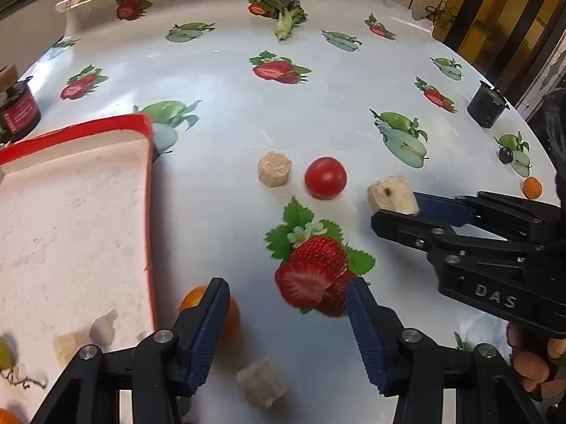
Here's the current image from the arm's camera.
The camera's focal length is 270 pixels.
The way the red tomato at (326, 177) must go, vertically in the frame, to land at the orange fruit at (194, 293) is down.
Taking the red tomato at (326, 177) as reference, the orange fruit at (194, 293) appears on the left side in the photo.
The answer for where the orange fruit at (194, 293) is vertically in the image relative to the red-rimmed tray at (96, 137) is down.
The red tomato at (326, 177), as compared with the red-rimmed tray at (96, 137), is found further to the right in the image.
